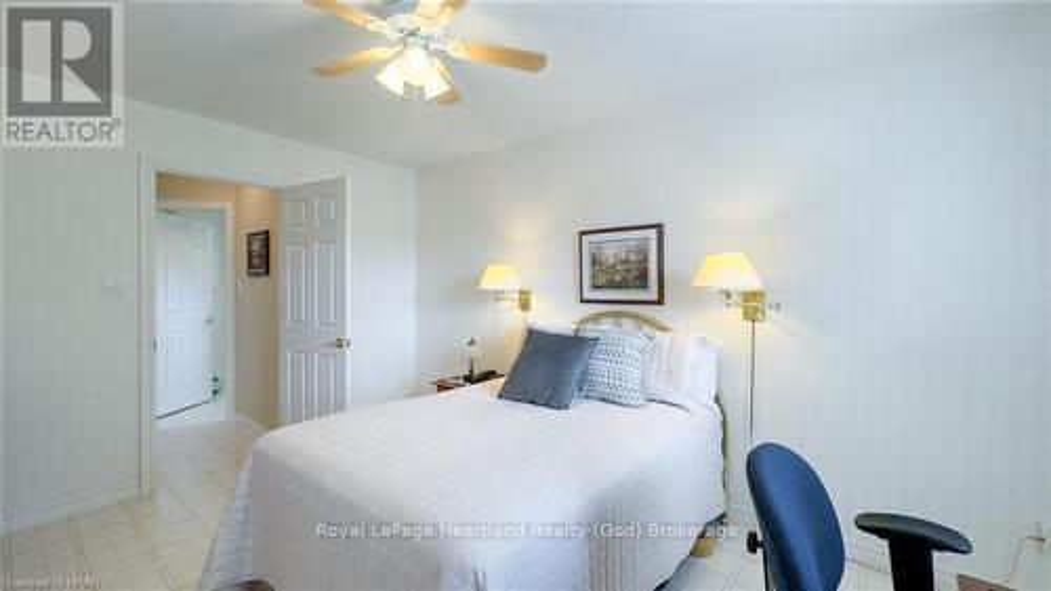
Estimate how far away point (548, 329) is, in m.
2.890
